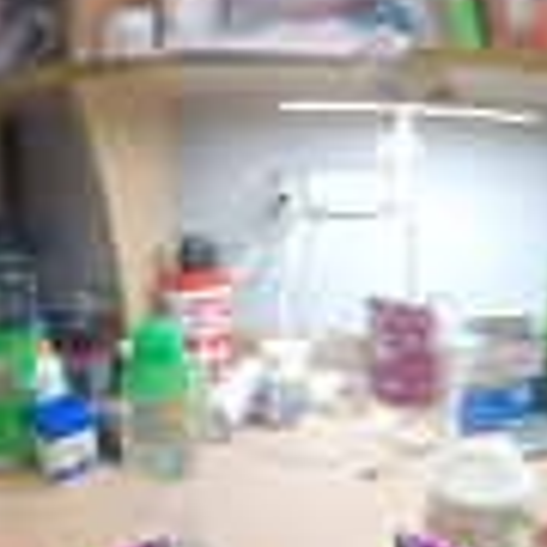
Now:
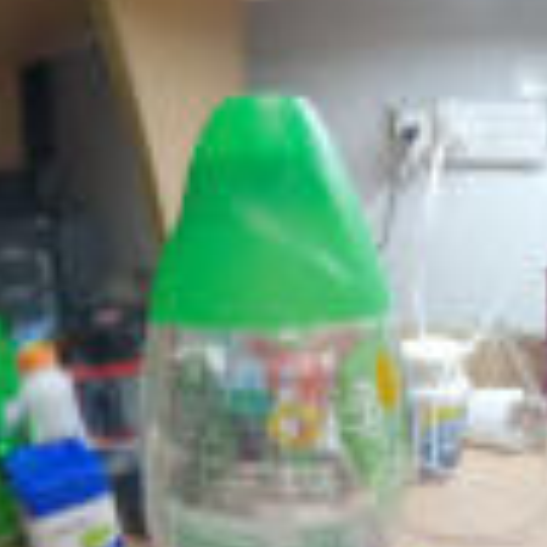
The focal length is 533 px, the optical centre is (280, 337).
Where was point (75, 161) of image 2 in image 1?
[40, 194]
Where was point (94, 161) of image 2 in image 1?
[55, 195]
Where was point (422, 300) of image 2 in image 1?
[287, 312]
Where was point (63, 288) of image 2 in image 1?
[45, 299]
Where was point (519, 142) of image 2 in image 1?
[366, 200]
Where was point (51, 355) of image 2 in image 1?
[47, 348]
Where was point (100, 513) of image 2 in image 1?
[85, 440]
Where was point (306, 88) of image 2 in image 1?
[217, 152]
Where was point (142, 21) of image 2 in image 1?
[108, 132]
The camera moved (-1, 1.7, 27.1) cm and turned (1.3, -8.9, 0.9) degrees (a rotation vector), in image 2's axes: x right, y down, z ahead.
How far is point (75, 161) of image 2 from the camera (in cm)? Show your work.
Match in image 1: (40, 194)
Lens distortion: too large to triangulate
Depth by eye ~ 74.5 cm
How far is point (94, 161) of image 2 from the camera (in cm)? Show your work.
Match in image 1: (55, 195)
Lens distortion: too large to triangulate
Depth by eye ~ 73.4 cm
